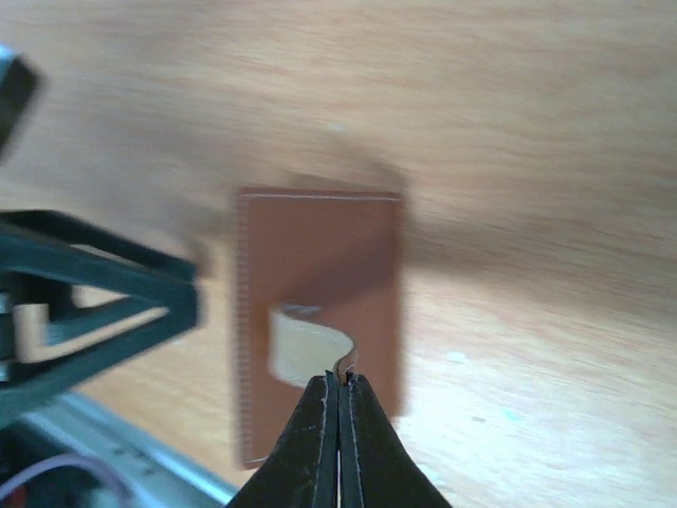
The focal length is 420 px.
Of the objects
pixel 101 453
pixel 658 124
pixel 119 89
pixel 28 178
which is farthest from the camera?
pixel 28 178

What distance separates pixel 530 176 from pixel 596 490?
123 mm

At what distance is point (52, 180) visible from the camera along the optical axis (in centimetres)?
29.3

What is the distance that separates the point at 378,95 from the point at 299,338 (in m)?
0.120

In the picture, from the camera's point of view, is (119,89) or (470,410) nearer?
(470,410)

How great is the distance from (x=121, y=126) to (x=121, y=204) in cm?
5.0

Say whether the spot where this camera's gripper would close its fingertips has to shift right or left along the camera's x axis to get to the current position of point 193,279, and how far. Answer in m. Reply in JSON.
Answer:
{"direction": "left", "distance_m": 0.077}

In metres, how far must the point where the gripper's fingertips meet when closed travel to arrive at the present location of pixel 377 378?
0.087

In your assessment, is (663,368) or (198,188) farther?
(198,188)

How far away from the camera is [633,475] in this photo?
0.499 ft

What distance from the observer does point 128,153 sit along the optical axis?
260mm

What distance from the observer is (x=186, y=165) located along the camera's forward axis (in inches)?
9.44

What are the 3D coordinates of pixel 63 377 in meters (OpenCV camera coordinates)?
(-0.087, 0.041, 0.132)

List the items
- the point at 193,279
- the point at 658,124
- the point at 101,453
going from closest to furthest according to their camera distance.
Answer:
the point at 658,124 < the point at 193,279 < the point at 101,453

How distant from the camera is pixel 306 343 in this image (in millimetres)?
127

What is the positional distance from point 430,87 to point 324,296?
4.00 inches

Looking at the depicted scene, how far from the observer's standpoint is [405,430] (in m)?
0.188

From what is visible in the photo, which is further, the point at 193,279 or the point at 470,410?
the point at 193,279

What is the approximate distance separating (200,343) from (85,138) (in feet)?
0.533

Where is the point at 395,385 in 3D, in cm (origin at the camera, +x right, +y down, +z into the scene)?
(2.7, 6.0, 18.6)

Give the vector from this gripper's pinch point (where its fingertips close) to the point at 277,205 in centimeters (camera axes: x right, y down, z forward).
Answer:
(-2.1, -5.0, 5.3)

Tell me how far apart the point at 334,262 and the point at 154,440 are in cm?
18.5

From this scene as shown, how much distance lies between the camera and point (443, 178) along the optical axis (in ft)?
0.586

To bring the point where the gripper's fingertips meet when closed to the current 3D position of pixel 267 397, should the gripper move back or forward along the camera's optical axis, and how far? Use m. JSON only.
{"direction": "forward", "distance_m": 0.046}

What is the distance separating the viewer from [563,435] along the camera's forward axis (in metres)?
0.162

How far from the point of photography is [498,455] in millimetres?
172

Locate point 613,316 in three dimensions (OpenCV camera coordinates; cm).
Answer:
(10.4, 2.5, 15.4)
